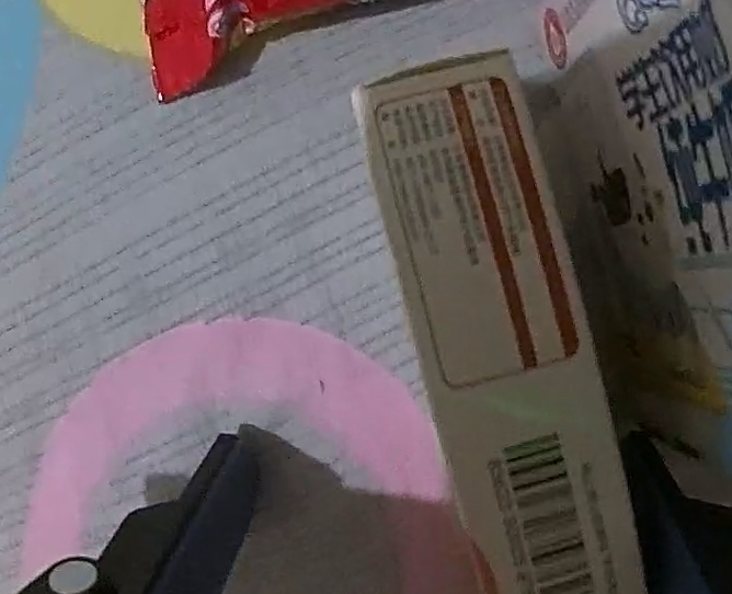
Query: From the viewpoint of this shot, is the spot at (504, 125) under 0.2 meters away?
Result: Yes
Query: Tell me how much more distant the spot at (112, 442) is than the spot at (721, 13).
Result: About 0.064 meters.
Query: Would the spot at (612, 342) be more than 0.062 meters from the camera in this shot?
Result: Yes
Query: What depth does the camera see the spot at (308, 20) at?
Result: 0.122 meters from the camera.
Query: Could you check if the spot at (289, 346) is closer to the camera than 0.05 meters?
Result: No
Query: From where this photo was taken, how far away is the spot at (4, 31)?
Result: 0.122 meters, roughly.
